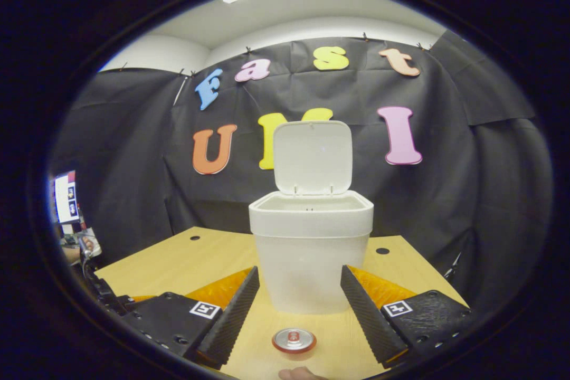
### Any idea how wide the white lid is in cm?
That'd be about 19.3 centimeters.

